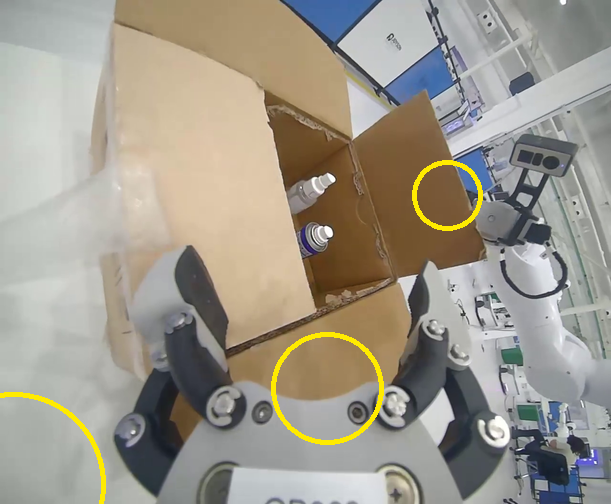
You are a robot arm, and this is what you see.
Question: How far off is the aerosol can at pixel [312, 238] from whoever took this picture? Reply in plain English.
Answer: Around 30.7 cm.

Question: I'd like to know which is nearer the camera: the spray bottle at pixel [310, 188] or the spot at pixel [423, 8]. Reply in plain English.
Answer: The spray bottle at pixel [310, 188] is closer.

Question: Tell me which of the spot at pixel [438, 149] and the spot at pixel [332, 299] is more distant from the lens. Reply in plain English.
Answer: The spot at pixel [438, 149] lies farther out.

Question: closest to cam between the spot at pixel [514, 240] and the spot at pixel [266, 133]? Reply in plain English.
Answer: The spot at pixel [266, 133], it seems.

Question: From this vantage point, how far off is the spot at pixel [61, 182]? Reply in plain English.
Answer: The depth is 21.8 cm.

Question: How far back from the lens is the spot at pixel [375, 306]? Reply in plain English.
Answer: Maybe 26.9 cm.

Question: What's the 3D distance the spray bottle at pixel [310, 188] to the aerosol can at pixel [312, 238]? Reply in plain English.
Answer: My estimate is 7.2 cm.

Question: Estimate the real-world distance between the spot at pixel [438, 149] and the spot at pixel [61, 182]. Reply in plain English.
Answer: I'd say 44.0 cm.

